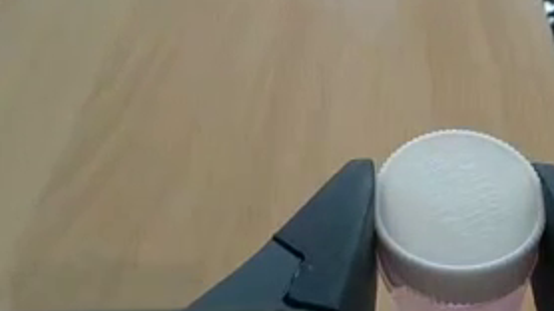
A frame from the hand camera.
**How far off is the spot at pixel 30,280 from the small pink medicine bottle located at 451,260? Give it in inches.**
4.6 in.

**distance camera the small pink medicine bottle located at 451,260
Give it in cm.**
9.0 cm.

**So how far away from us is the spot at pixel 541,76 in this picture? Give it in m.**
0.194 m.

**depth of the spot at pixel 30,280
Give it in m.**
0.172 m.

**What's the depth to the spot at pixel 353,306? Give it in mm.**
79 mm.

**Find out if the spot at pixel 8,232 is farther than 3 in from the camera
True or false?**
True.

